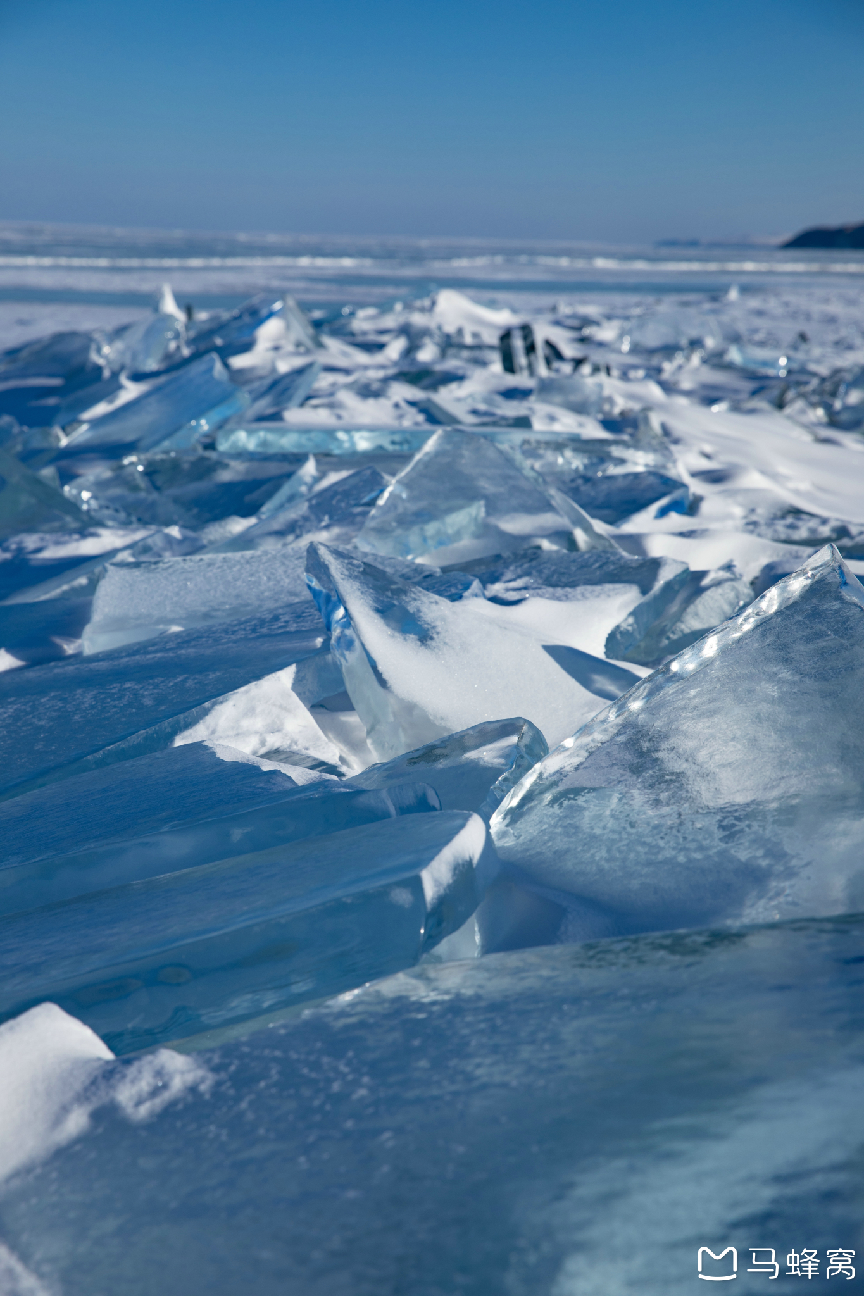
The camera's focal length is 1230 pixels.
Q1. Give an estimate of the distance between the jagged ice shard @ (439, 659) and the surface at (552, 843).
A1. Around 0.59 meters

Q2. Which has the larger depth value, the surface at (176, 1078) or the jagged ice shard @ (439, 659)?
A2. The jagged ice shard @ (439, 659)

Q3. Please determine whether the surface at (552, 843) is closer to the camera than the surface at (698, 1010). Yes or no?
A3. No

